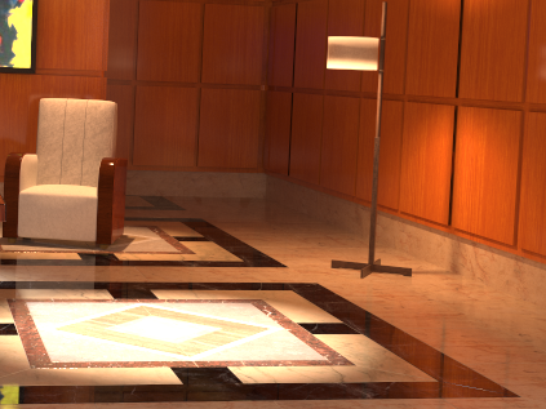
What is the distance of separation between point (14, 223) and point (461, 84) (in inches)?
118

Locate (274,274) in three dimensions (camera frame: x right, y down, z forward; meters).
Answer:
(0.00, 0.41, 6.92)

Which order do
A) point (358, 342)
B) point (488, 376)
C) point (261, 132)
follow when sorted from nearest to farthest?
point (488, 376) < point (358, 342) < point (261, 132)

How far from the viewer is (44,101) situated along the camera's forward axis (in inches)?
308

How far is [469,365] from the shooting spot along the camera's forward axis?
16.3 feet

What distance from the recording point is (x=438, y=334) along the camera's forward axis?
5.54 meters

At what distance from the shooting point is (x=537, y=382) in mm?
4777

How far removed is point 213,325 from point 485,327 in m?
1.36

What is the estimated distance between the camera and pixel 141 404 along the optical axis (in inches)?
160

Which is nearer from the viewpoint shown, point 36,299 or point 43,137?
point 36,299

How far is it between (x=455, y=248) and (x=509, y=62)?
4.35 feet

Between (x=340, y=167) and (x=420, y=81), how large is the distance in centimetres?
155

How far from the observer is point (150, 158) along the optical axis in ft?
35.3

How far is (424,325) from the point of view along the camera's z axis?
573 cm

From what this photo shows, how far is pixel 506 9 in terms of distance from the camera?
667 cm

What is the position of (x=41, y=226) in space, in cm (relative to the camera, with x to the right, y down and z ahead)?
(-151, 15, 741)

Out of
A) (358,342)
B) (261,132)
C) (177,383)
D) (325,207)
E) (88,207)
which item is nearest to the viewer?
(177,383)

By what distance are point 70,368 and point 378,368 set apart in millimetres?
1270

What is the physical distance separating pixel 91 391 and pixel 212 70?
22.7ft

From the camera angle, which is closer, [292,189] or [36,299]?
[36,299]

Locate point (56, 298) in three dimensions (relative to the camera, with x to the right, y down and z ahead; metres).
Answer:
(-1.11, 0.48, 5.80)

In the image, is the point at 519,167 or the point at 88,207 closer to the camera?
the point at 519,167

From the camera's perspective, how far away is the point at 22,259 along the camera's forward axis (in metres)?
6.88
